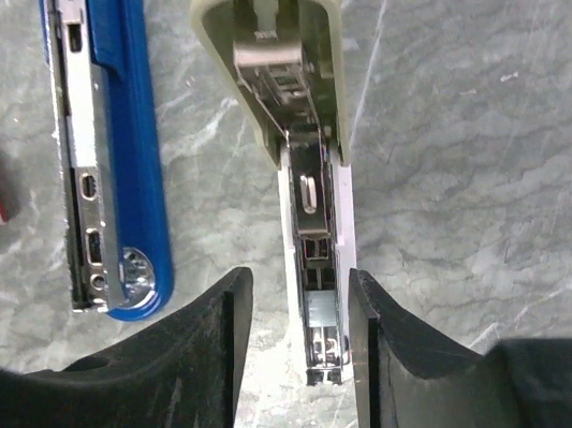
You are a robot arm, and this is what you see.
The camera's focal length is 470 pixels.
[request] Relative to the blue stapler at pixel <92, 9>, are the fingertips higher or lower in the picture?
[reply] lower
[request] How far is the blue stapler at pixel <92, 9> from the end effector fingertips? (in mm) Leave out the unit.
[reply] 127
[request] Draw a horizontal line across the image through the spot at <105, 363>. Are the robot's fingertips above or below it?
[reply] above
